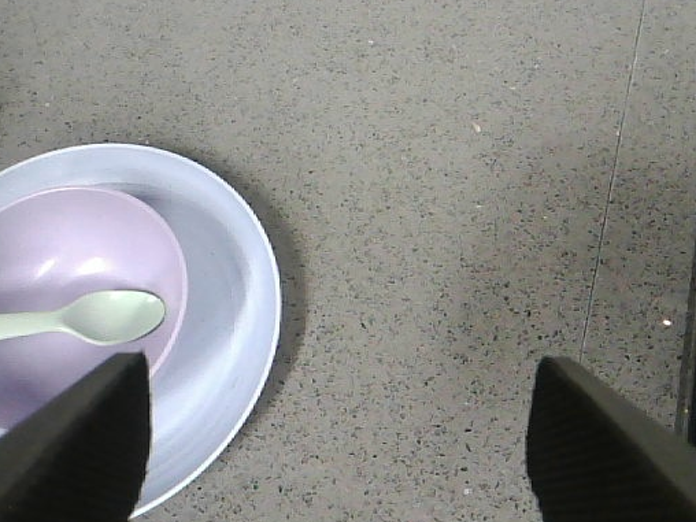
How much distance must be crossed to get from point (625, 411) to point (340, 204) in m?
0.35

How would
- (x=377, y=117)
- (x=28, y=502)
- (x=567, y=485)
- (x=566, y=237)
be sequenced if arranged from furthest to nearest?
(x=377, y=117)
(x=566, y=237)
(x=567, y=485)
(x=28, y=502)

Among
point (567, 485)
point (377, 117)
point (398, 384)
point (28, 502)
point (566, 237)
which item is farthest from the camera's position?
point (377, 117)

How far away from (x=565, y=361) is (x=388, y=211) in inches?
12.73

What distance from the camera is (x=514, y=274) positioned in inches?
16.27

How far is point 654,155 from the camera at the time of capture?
1.469ft

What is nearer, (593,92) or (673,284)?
(673,284)

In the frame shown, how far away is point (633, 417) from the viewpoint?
0.10 m

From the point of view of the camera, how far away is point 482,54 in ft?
1.60

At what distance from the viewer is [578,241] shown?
0.42 m

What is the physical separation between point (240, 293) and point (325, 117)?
0.482 feet

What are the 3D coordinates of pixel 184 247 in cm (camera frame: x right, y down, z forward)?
(-10.1, -0.8, 41.6)

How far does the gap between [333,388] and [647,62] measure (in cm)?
32.3

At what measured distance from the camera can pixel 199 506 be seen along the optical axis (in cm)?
36.1

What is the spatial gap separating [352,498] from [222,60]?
31.6 centimetres

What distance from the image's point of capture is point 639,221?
1.401 ft

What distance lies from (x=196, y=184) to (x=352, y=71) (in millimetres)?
148

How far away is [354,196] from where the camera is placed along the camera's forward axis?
44.0 cm

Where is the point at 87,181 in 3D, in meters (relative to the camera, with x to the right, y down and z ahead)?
(-0.166, -0.051, 0.431)

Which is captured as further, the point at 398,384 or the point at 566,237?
the point at 566,237

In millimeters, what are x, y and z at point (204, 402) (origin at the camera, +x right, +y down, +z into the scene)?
(-77, 77, 370)

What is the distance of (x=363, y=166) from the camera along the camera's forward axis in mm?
450

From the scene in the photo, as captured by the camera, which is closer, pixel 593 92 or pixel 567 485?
pixel 567 485
